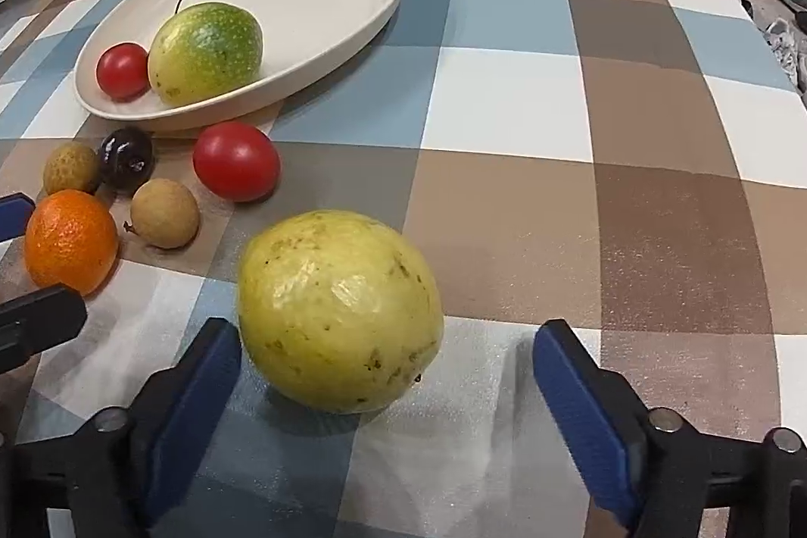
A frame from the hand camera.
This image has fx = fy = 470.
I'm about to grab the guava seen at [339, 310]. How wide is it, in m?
0.051 m
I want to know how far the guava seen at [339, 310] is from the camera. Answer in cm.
10.4 cm
